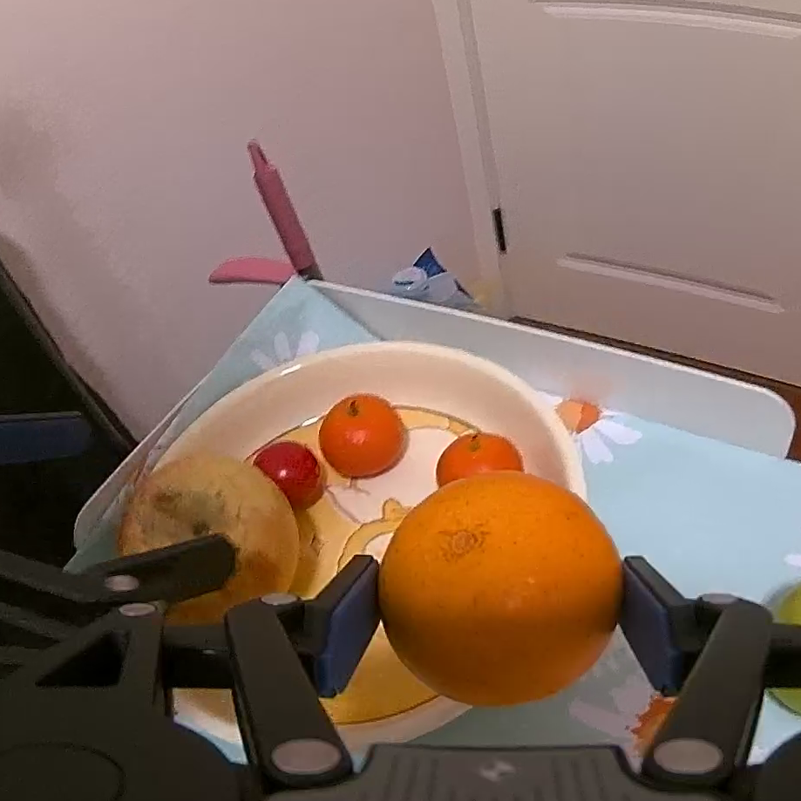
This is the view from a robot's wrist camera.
### How far does the orange located at (503, 573) lie from the point of view of this shot in cm? Number only.
12.0

### Can I get the width of the orange located at (503, 573) in cm? Number only.
4.9

### Length of the straight line joining the light blue daisy-print cloth located at (721, 518) and the bowl located at (444, 392) in cm? Number only.
14.0

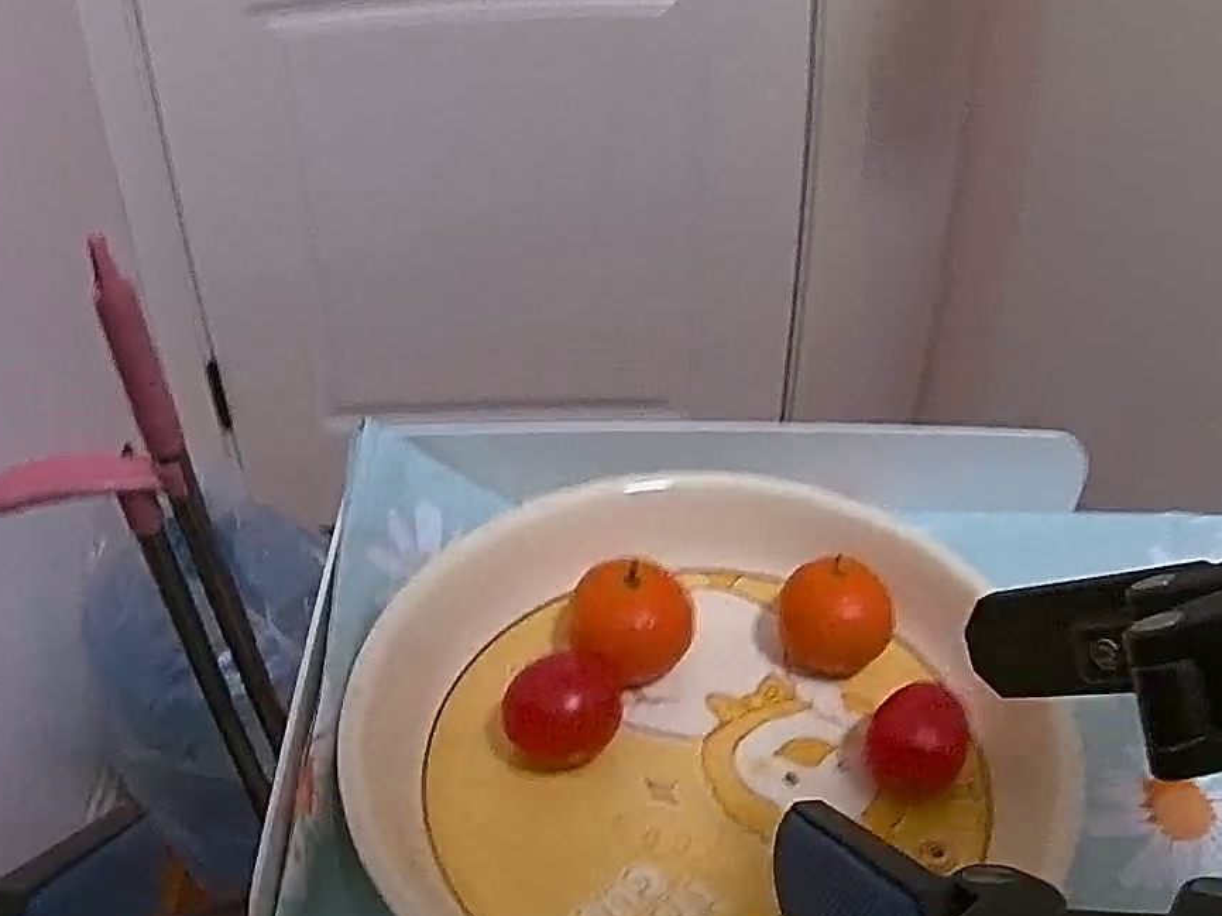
### How far does the red fruit located at (559, 709) lie from the point of view of this shot in cm? Number only.
28.1

### Can I get the width of the red fruit located at (559, 709) in cm? Number only.
3.3

### Length of the straight line joining the cream plate located at (606, 899) and the red fruit located at (559, 709) in cm? Number only.
5.3

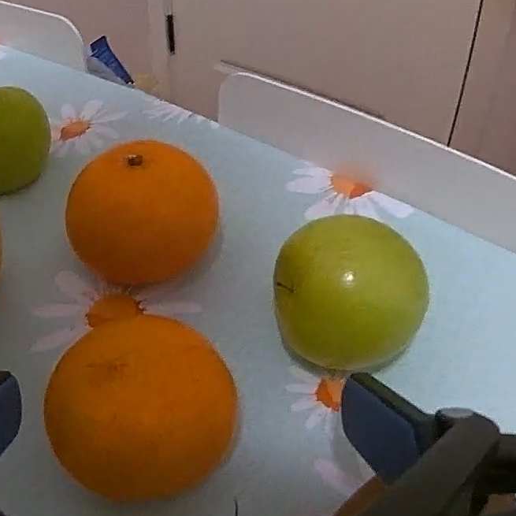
### How far does the orange located at (141, 399) lie from the point of view of this shot in cm? Number only.
15.6

